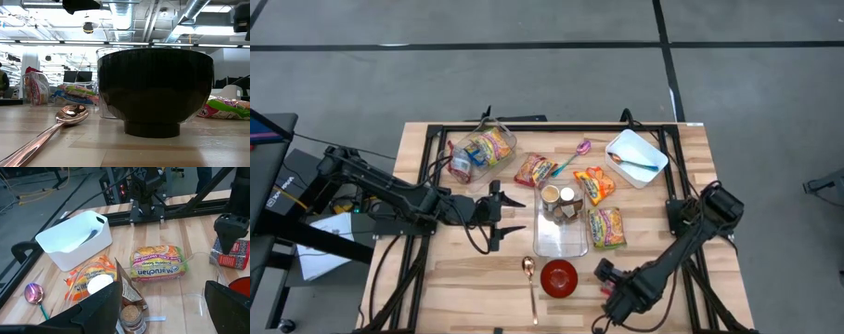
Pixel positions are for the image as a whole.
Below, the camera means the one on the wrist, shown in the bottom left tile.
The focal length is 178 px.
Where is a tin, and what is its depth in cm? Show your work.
Position in the image: (231, 253)
Edges: (211, 249), (249, 256)
Apparent size = sqrt((249 - 211)^2 + (256 - 249)^2) = 39 px
Real size: about 8.5 cm
Distance = focal length * real size / apparent size = 178 * 8.5 / 39 = 38.8 cm
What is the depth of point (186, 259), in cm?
46.1
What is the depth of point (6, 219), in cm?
317.7
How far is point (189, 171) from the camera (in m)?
3.334
